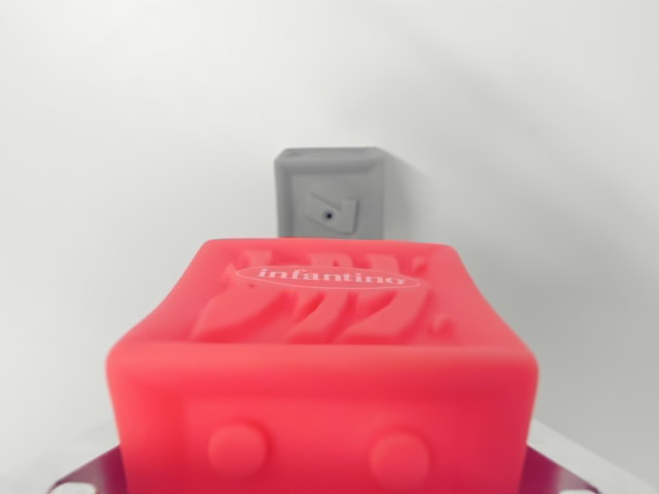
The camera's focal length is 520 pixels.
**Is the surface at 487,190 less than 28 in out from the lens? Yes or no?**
yes

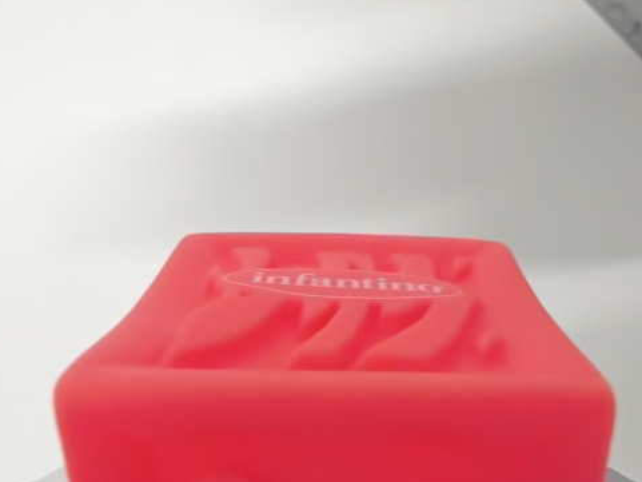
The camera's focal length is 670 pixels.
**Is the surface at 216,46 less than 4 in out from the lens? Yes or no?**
no

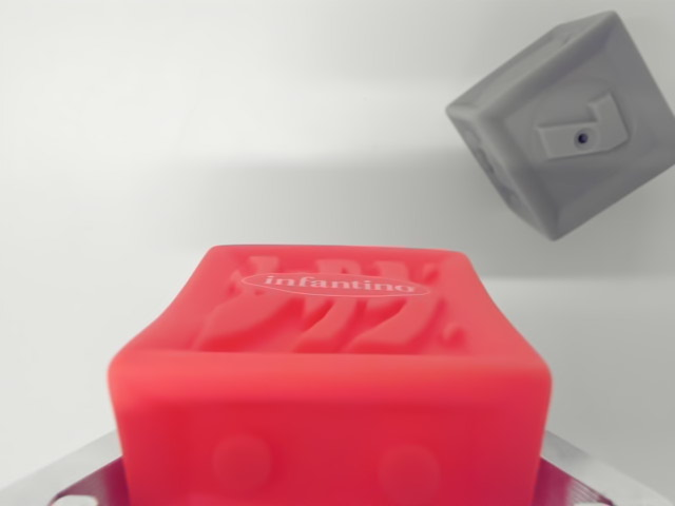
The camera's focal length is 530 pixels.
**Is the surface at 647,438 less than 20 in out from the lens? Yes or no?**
yes

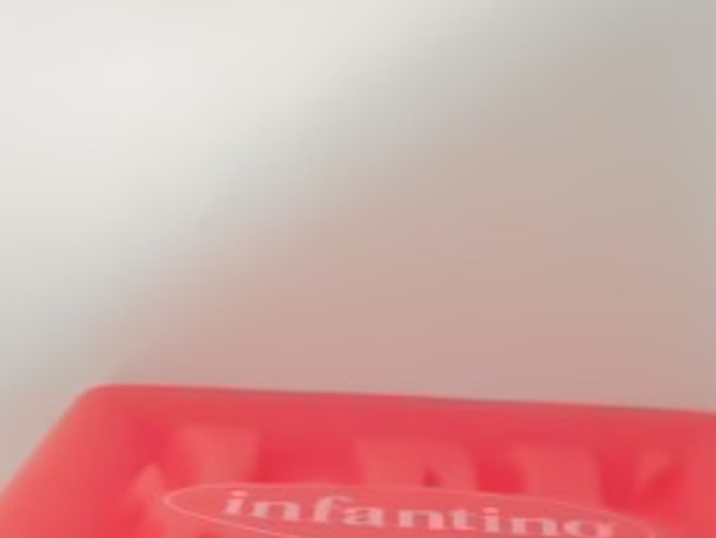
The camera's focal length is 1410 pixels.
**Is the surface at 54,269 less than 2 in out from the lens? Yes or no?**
no

